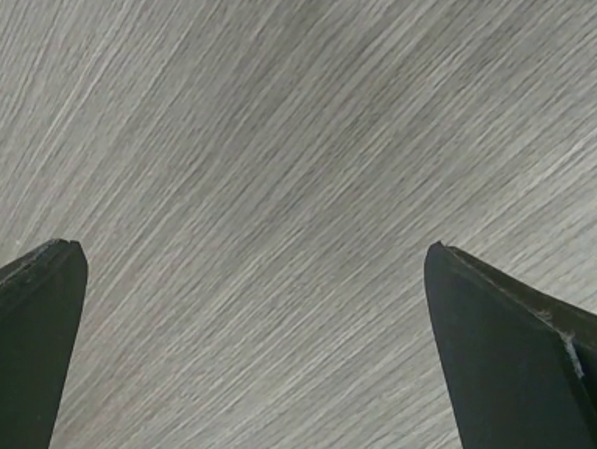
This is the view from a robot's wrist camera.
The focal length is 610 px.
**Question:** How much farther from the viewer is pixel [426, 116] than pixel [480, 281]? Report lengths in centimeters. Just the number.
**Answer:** 9.9

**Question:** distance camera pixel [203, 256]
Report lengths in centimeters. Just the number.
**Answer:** 27.8

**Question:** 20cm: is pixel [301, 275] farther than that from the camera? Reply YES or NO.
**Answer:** YES.

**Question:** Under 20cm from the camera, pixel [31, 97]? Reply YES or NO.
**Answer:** NO.

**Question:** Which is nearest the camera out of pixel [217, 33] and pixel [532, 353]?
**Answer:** pixel [532, 353]

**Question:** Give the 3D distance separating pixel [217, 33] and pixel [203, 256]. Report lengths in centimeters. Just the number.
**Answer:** 9.9

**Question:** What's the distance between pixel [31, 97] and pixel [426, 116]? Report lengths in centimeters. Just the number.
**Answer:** 19.3

